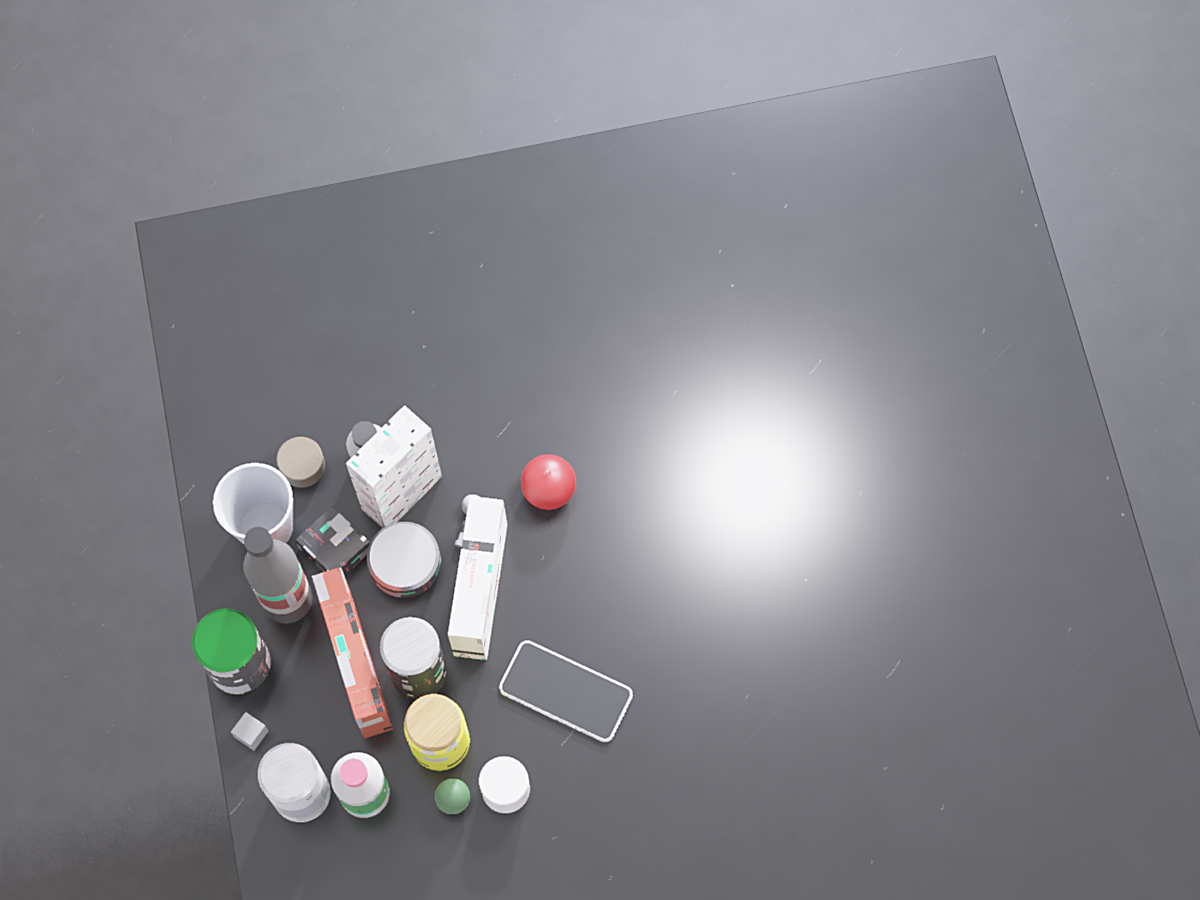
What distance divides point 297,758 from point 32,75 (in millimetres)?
1616

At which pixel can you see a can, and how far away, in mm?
[413, 657], 2627 mm

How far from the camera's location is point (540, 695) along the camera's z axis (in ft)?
8.95

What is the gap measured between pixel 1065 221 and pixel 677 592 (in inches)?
47.55

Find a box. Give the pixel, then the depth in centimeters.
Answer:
[333, 542], 276.5 centimeters

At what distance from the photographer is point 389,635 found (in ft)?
8.65

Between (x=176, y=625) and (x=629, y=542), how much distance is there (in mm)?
947

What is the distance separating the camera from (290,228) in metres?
2.94

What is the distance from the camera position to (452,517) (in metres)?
2.81

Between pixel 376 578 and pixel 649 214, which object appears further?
pixel 649 214

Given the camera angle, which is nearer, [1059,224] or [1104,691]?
[1104,691]

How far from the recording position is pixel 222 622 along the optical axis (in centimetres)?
265.6

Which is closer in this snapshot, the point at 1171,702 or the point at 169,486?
the point at 1171,702

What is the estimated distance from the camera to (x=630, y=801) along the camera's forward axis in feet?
8.83

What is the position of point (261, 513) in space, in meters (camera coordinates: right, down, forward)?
(-0.404, 0.076, 2.810)

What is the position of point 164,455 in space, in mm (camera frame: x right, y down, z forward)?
(-656, 8, 3552)

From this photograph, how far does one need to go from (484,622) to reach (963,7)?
1610 millimetres

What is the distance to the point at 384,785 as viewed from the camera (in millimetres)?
2645

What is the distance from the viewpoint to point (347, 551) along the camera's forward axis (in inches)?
108.71
